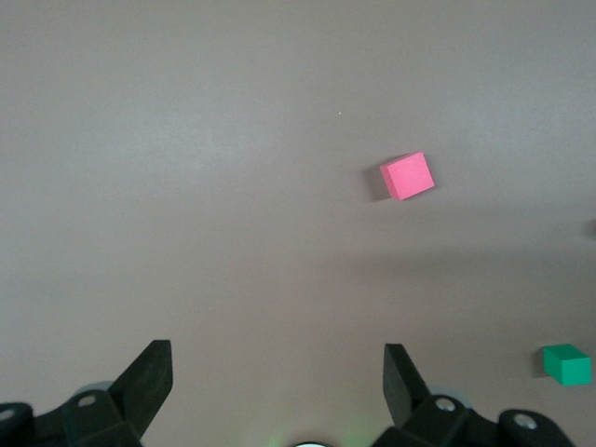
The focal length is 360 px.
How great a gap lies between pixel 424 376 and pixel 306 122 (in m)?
0.524

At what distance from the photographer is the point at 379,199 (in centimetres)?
63.7

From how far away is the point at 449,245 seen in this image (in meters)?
0.647

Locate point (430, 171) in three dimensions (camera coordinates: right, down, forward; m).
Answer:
(0.226, -0.097, 0.627)

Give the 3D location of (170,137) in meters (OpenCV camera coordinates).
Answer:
(-0.227, -0.157, 0.628)

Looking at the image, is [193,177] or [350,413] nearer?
[193,177]

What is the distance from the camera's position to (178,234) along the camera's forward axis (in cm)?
65.6

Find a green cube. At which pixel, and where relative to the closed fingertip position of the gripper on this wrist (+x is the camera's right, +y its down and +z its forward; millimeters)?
[566,363], offset (475, 176, 462)

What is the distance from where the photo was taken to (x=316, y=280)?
664 mm

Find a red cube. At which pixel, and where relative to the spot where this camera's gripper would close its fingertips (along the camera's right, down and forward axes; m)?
(407, 176), offset (0.179, -0.143, 0.406)

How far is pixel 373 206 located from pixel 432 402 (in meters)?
0.547

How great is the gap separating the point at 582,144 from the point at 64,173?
35.78 inches

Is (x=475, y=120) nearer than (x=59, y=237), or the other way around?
(x=475, y=120)

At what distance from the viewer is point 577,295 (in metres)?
0.658

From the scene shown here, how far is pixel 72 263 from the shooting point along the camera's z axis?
669mm

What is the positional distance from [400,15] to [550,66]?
10.39 inches

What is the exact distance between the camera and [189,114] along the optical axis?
24.44 inches

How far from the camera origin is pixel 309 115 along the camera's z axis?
61.6 cm

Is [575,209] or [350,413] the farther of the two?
[350,413]
